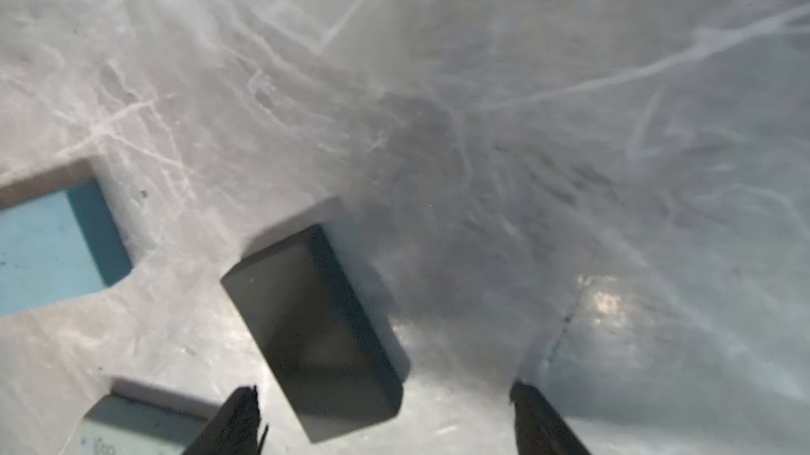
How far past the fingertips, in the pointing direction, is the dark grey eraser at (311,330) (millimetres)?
It's 8 millimetres.
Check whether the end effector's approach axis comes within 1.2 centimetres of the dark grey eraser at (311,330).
no
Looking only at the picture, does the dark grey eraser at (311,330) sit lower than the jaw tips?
No.
